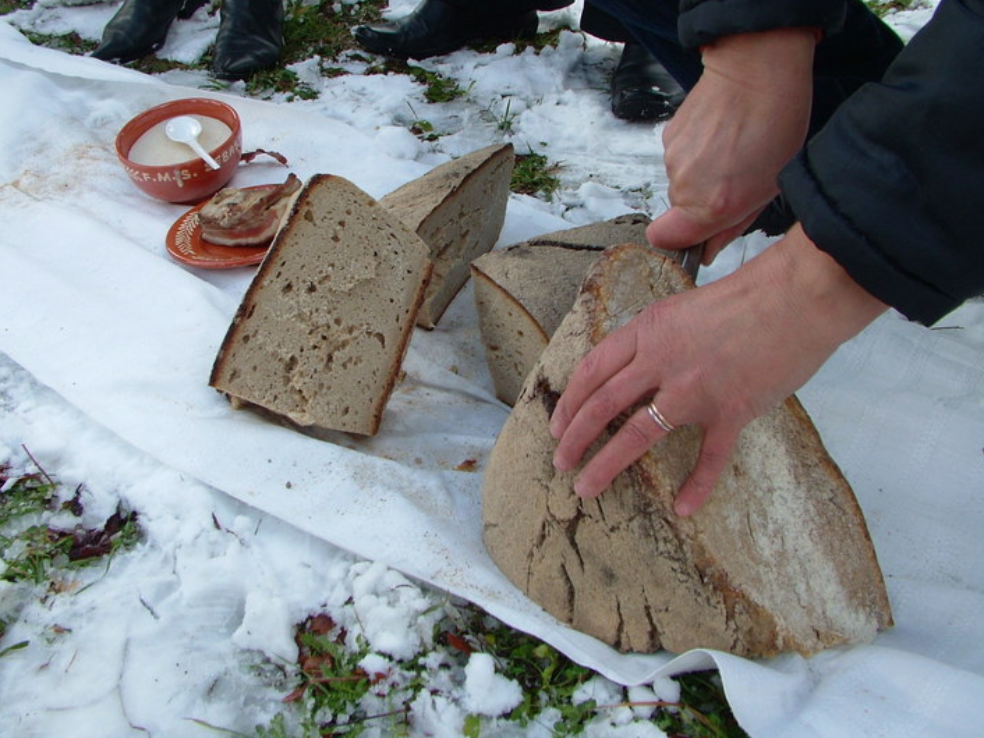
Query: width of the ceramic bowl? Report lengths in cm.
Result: 12.9 centimeters.
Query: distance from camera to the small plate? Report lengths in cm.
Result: 100.3 centimeters.
